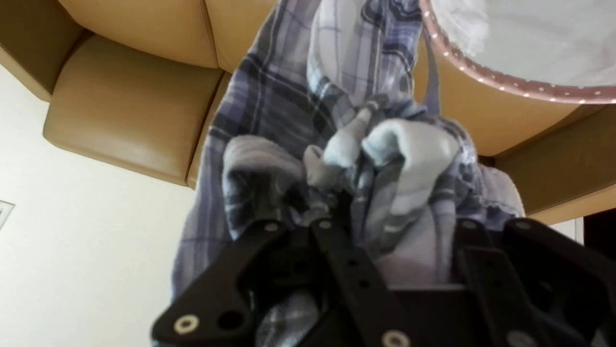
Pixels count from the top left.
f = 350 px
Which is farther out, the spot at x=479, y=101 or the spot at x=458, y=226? spot at x=479, y=101
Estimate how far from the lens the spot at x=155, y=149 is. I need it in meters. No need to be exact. 1.3
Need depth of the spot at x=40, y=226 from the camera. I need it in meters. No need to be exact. 1.4
